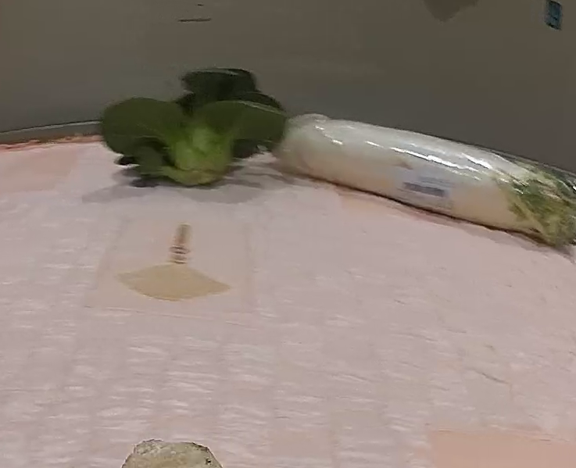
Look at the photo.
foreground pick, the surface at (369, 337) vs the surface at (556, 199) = surface at (369, 337)
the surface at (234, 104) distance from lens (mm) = 411
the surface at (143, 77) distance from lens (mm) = 723
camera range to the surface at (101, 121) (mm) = 402
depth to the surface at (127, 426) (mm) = 201
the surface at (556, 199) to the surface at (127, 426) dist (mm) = 412
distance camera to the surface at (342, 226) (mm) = 409
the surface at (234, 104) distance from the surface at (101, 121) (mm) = 116
